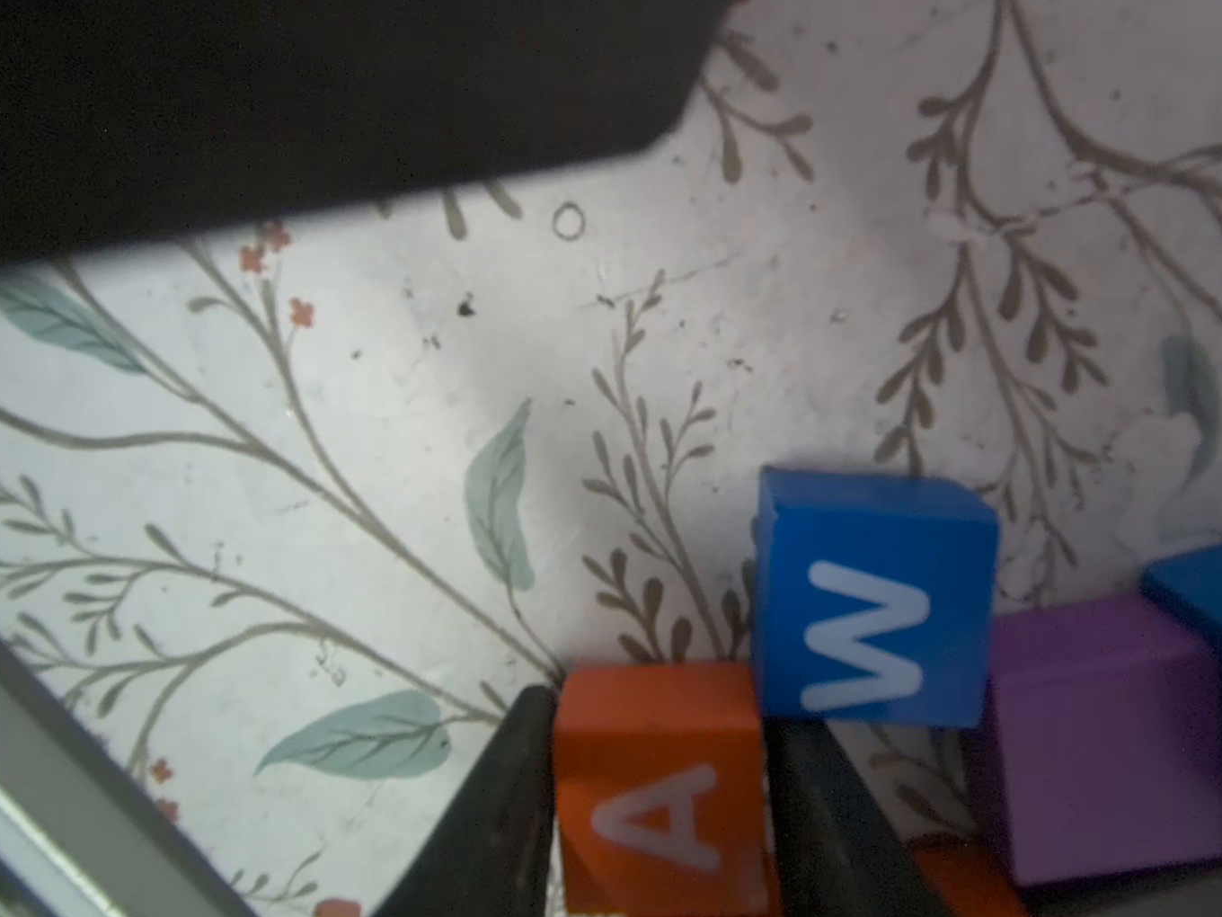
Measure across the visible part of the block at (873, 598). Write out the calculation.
Physical size: about 3.1 cm
Endpoints: (756, 592), (991, 605)
Apparent size = sqrt((991 - 756)^2 + (605 - 592)^2) = 235 px
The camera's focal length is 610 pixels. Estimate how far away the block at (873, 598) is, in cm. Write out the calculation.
Distance from the camera = focal length * physical size / apparent size = 610 * 3.1 / 235 = 8.0 cm
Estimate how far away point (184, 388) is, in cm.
9.8
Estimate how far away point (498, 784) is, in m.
0.073
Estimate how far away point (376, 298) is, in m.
0.095
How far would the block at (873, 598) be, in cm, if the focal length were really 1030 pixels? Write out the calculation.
Distance from the camera = focal length * physical size / apparent size = 1030 * 3.1 / 235 = 13.6 cm
